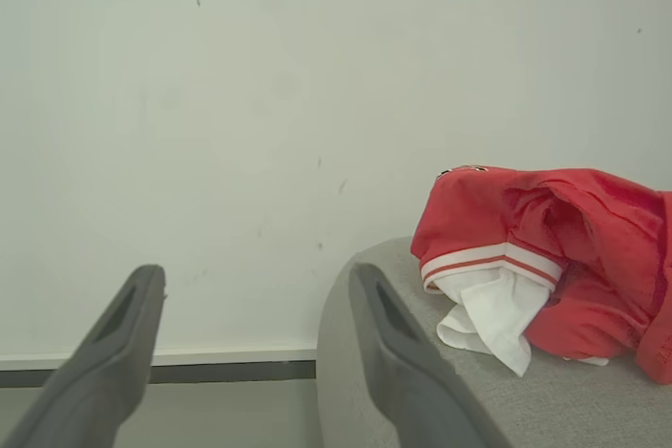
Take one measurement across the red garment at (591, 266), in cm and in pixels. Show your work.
Physical span ≈ 12.0 cm
Edge pixels: (578, 358), (605, 173)
Span in pixels = √((605 − 578)² + (358 − 173)²) = 187 px
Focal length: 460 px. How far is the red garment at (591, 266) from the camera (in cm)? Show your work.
Depth = focal length × physical span ÷ span in pixels = 460 × 12.0 ÷ 187 = 29.5 cm
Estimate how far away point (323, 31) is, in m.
0.56
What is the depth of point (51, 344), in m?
0.76
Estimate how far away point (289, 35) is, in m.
0.56
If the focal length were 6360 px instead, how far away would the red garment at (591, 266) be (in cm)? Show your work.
Depth = focal length × physical span ÷ span in pixels = 6360 × 12.0 ÷ 187 = 408.1 cm
